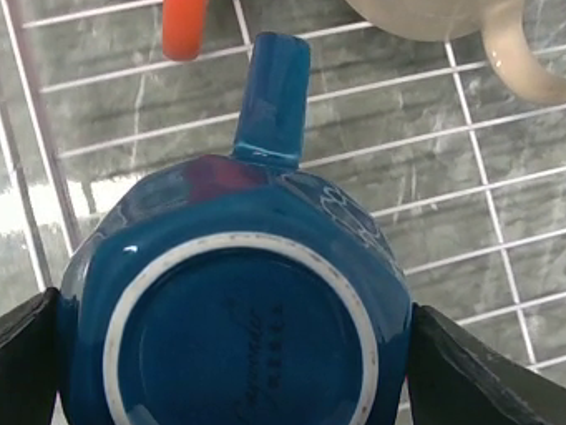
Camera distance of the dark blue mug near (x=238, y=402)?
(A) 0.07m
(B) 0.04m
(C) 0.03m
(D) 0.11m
D
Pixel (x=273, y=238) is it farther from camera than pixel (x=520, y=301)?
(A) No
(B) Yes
A
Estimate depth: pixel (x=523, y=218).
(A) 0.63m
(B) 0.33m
B
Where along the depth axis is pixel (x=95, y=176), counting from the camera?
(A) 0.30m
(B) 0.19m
A
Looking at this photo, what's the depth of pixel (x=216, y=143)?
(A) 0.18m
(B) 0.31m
B
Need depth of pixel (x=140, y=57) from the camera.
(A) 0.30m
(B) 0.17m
A
